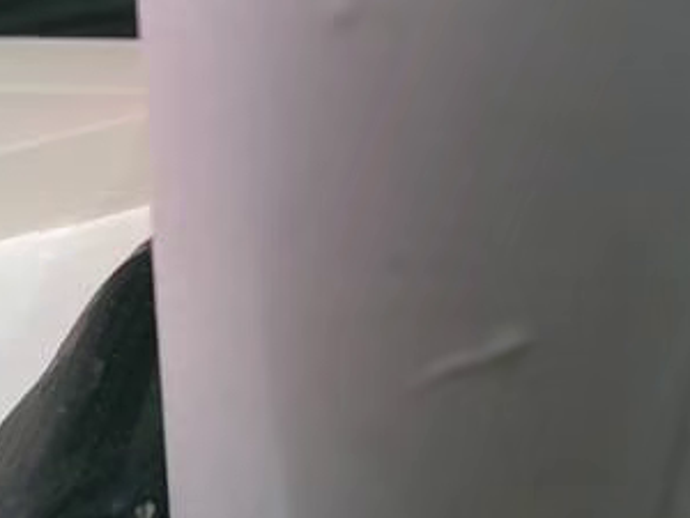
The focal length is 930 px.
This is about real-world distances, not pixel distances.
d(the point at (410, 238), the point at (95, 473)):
1.1 inches
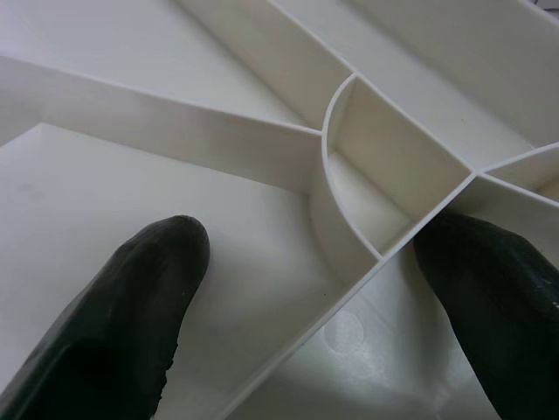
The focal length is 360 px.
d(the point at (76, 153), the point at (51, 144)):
0.5 inches
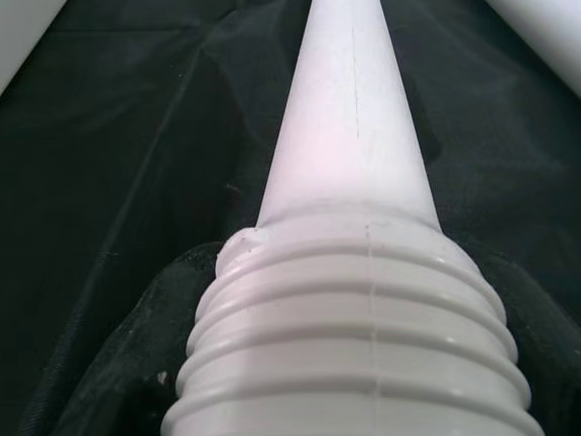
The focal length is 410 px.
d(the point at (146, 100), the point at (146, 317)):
5.9 inches
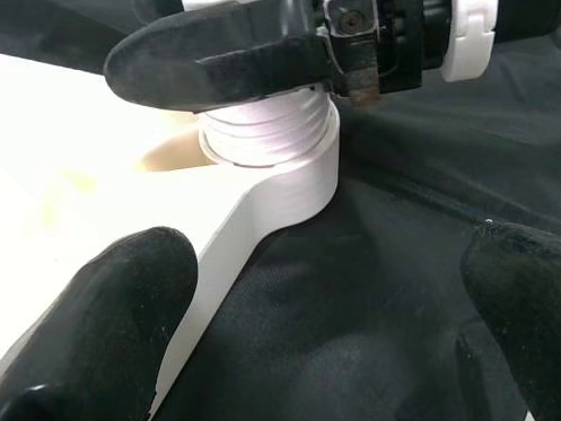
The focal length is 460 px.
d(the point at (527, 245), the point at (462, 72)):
2.3 inches
